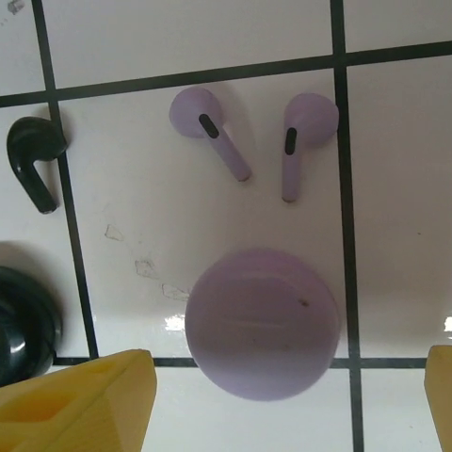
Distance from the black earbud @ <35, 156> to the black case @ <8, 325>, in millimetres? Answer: roughly 59 mm
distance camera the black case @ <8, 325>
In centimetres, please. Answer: roughly 12.8 cm
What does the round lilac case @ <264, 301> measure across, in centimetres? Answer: roughly 4.9 cm
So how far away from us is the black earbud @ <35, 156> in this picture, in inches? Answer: roughly 4.9 in
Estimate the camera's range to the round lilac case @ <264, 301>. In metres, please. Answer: roughly 0.111 m
